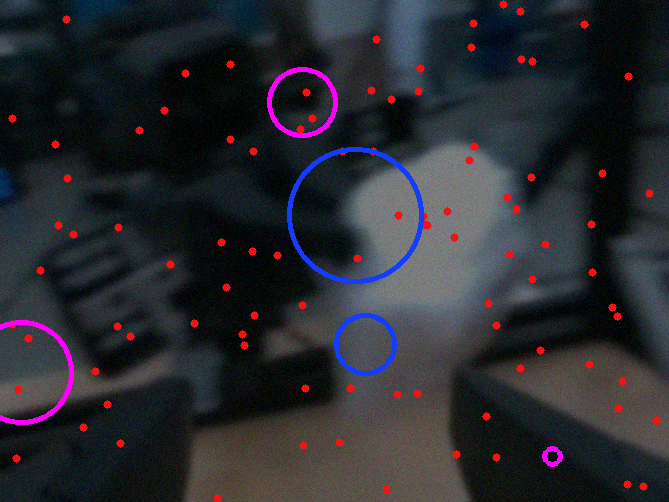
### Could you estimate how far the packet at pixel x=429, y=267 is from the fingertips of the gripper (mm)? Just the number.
55

